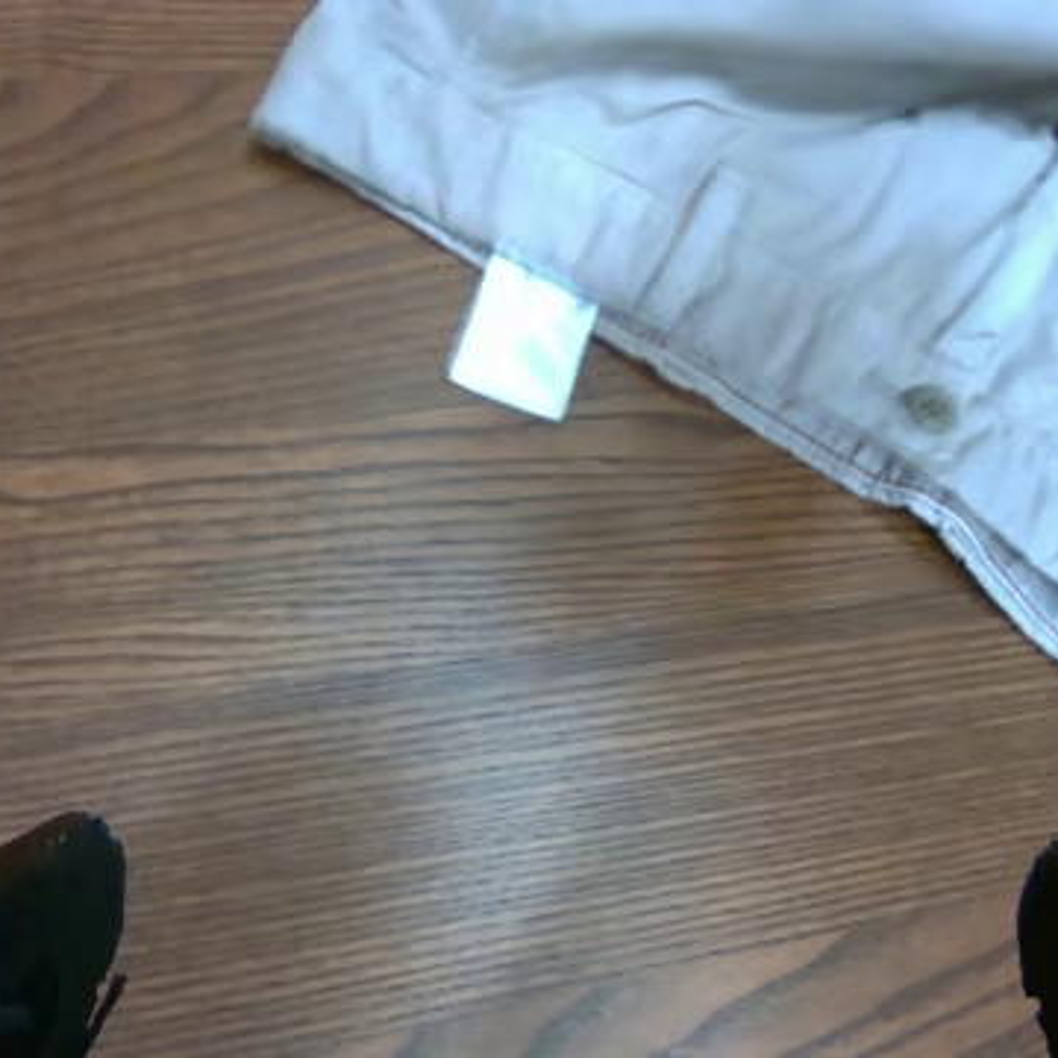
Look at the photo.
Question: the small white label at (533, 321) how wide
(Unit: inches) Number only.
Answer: 1.4

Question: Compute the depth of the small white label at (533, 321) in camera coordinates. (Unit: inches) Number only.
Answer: 11.6

